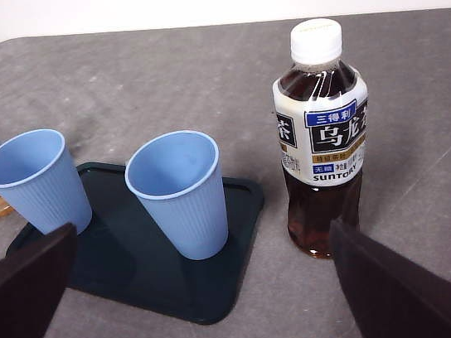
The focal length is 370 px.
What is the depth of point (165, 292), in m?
0.34
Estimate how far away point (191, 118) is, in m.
0.54
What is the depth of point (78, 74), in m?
0.73
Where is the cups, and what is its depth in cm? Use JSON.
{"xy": [35, 179], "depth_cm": 34.5}
